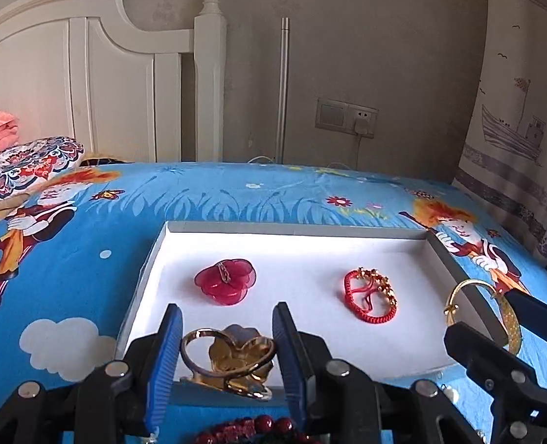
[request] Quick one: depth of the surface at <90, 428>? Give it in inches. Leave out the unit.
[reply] 1.7
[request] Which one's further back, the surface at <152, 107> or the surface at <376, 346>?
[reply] surface at <152, 107>
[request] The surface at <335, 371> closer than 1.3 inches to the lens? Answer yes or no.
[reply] No.
